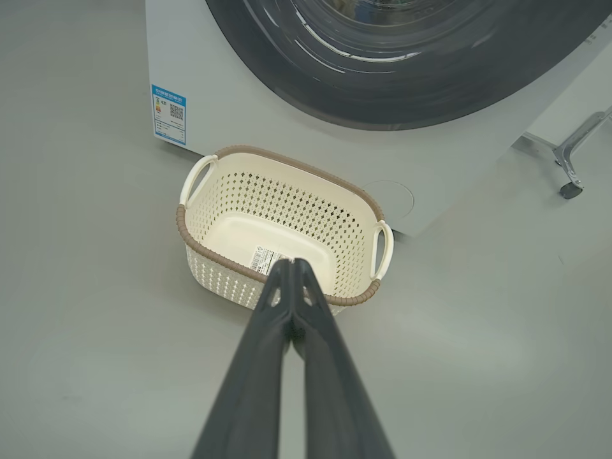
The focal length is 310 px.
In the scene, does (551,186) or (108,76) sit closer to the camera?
(108,76)

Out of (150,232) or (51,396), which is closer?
(51,396)

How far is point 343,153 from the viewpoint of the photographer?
55.9 centimetres

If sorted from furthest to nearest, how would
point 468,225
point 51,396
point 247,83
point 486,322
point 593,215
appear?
point 593,215, point 468,225, point 486,322, point 247,83, point 51,396

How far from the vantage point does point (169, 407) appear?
1.299ft

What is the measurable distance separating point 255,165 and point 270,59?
0.563ft

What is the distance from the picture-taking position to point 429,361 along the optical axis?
54.6 cm

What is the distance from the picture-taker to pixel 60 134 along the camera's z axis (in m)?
0.60

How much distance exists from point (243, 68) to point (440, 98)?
11.61 inches

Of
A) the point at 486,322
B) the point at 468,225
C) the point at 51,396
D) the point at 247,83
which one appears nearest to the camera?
the point at 51,396

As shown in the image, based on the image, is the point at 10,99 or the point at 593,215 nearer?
the point at 10,99

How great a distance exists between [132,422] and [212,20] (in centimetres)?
55.2

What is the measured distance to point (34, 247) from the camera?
459mm

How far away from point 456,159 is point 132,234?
56.0cm

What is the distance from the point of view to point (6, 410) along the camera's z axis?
1.111ft

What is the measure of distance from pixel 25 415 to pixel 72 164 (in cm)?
43.3

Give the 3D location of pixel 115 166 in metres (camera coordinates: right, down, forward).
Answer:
(-0.382, -0.127, 0.596)

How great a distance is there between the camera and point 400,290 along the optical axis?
2.025 feet

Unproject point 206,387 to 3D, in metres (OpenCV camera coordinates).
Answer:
(-0.136, 0.217, 0.422)

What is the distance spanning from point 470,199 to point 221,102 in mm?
713

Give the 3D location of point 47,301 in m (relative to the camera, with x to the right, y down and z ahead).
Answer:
(-0.372, 0.104, 0.422)

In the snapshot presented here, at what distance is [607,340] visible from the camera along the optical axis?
28.52 inches

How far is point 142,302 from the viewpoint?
1.518 feet
